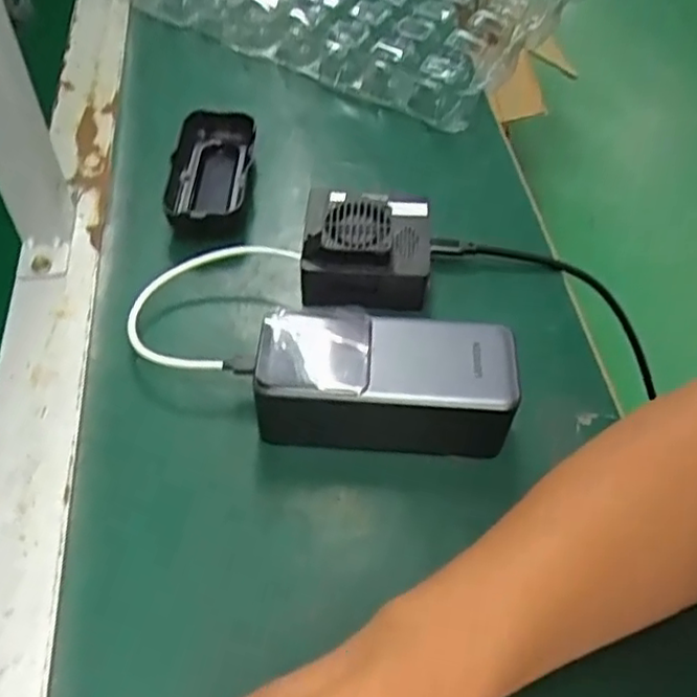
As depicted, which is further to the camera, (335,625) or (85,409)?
(85,409)

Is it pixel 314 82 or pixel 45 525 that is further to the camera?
pixel 314 82

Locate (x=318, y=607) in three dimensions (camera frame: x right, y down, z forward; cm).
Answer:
(-1.4, 12.5, 34.3)

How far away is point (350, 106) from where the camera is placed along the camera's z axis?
0.555 metres

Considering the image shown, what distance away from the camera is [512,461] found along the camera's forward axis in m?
0.381

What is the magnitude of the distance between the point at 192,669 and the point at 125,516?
0.261 ft

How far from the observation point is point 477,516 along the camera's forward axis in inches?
14.46

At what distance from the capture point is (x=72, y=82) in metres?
0.556

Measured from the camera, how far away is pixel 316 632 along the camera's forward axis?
13.23 inches

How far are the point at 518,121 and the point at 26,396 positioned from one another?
3.555 ft

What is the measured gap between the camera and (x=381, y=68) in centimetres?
54.0

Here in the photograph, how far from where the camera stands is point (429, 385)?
0.343 metres

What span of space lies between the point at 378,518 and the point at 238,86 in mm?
373

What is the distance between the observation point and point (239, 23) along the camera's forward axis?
58.3cm

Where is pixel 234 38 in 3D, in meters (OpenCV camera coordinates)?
(-0.094, -0.256, 0.585)

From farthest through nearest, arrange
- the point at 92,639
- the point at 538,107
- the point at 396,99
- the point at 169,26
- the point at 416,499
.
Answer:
the point at 538,107 → the point at 169,26 → the point at 396,99 → the point at 416,499 → the point at 92,639

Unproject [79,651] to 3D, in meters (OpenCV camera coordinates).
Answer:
(-0.119, 0.134, 0.314)

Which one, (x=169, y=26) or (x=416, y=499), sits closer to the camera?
(x=416, y=499)

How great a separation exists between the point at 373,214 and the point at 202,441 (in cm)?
16.1

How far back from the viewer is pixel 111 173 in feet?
1.623

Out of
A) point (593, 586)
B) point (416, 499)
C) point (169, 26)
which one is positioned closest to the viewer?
point (593, 586)

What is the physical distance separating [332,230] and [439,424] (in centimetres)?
13.0

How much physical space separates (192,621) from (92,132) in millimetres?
364
